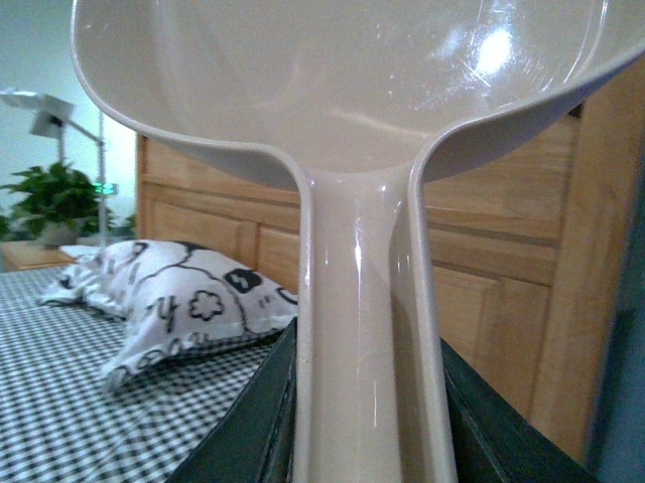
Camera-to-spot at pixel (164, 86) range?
The depth is 18.7 cm.
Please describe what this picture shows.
A dark gripper holds a glossy pinkish-beige object with a narrow handle and a wide flared end, in front of a bed with checked bedding, a patterned pillow and a wooden headboard, with a green plant in the background.
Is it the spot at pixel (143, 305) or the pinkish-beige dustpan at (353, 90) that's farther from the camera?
I'd go with the spot at pixel (143, 305).
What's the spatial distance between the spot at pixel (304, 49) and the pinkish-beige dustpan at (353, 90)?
About 3.3 cm.
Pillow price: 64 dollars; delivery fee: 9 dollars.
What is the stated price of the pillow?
64 dollars
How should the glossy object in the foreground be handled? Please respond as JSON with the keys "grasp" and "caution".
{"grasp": "Hold it firmly by the narrow handle portion.", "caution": "Keep the wide flared end from striking nearby surfaces."}
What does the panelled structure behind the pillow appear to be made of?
Light brown wood
